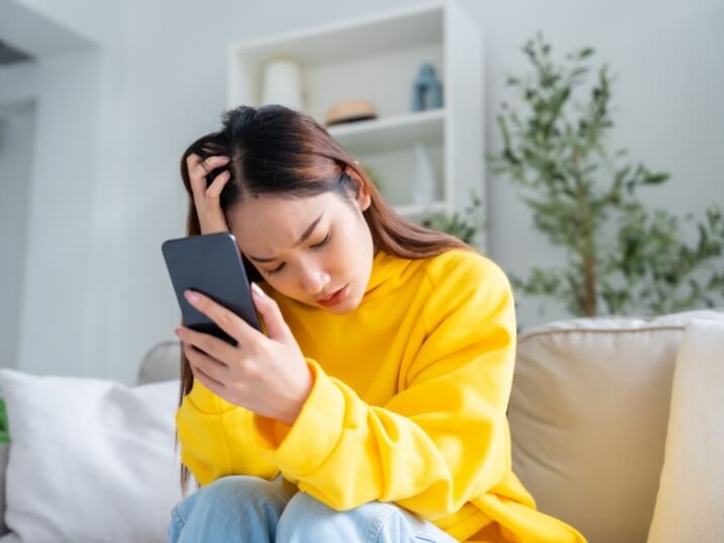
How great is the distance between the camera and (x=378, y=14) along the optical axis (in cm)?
293

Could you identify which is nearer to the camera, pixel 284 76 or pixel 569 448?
pixel 569 448

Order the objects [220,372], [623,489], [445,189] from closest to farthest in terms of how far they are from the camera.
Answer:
[220,372] < [623,489] < [445,189]

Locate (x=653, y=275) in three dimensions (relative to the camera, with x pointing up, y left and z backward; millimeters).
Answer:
(-12, -831, -2566)

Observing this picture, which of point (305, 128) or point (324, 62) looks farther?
point (324, 62)

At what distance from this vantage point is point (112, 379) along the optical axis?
3.65 meters

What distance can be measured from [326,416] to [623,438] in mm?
725

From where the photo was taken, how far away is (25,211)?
4.10 meters

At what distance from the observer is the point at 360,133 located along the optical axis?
9.61ft

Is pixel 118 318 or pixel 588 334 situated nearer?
pixel 588 334

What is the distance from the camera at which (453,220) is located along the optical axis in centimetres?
253

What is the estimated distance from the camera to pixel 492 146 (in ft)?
9.75

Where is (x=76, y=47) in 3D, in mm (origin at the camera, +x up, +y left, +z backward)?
(938, 1194, -3750)

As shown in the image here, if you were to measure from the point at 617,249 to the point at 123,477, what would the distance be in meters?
1.56

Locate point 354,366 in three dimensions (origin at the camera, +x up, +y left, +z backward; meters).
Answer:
(-0.13, 0.01, -1.25)

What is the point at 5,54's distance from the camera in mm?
3945

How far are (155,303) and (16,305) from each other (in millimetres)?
845

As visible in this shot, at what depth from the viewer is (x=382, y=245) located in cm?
125

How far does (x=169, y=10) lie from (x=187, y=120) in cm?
52

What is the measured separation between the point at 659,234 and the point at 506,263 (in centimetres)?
55

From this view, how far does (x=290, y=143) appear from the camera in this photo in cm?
111

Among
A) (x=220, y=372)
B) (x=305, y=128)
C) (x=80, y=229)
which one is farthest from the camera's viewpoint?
(x=80, y=229)

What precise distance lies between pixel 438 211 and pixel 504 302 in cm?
159
